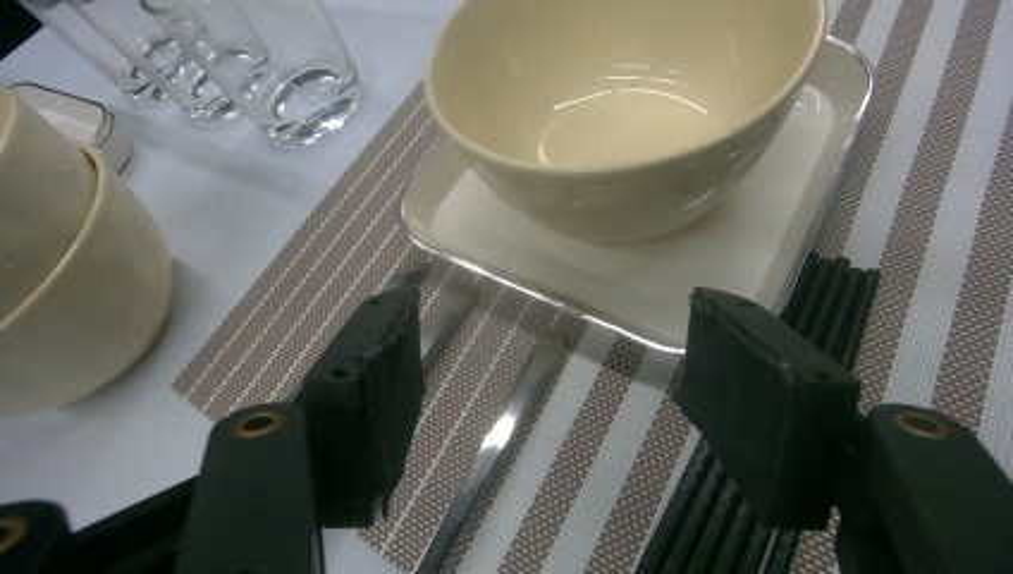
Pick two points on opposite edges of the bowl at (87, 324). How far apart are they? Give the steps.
Physical span ≈ 9.1 cm
Opposite edges: (43, 410), (138, 201)
Apparent span = √((138 - 43)² + (410 - 201)²) = 230 px
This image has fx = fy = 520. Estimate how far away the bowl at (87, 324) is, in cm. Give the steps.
Depth = focal length · physical span / apparent span = 520 · 9.1 / 230 = 20.6 cm
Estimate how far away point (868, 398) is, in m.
0.155
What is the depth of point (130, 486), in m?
0.202
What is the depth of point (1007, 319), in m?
0.156
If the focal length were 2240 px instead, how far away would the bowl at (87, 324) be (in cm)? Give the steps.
Depth = focal length · physical span / apparent span = 2240 · 9.1 / 230 = 88.6 cm
